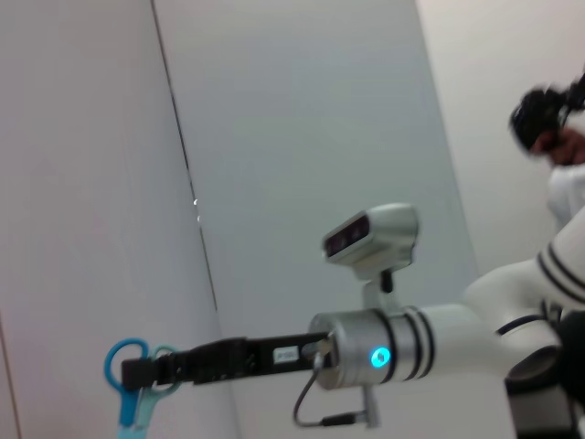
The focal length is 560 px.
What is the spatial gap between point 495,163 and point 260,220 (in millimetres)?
2005

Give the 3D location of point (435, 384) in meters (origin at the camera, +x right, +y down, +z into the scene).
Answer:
(0.199, 0.217, 0.748)

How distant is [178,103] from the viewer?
0.869 meters

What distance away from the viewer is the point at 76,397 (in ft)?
1.861

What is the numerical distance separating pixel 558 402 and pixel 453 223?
172.3 cm

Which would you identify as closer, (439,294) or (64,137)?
(64,137)

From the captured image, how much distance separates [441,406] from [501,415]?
0.241 feet

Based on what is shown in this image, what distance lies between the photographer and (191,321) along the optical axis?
0.786 metres

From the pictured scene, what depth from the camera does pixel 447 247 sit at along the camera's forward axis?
0.742 m

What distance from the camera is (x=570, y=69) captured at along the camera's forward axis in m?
2.436

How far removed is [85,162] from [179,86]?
10.46 inches

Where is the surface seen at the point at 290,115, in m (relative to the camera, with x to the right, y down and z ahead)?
(0.005, -0.155, 0.809)

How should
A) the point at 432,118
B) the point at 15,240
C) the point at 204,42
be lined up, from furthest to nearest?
1. the point at 204,42
2. the point at 432,118
3. the point at 15,240

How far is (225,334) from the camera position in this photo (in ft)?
2.787

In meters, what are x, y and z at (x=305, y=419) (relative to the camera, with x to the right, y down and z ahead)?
(0.028, 0.285, 0.808)

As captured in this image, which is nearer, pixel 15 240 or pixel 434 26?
pixel 15 240

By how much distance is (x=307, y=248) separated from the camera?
2.637ft

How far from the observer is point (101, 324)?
62.1 cm

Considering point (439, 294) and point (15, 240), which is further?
point (439, 294)

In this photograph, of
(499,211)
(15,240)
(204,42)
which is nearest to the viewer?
(15,240)

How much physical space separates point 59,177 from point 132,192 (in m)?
0.123

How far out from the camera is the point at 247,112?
83.1 centimetres

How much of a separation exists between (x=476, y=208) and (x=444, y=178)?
77.24 inches
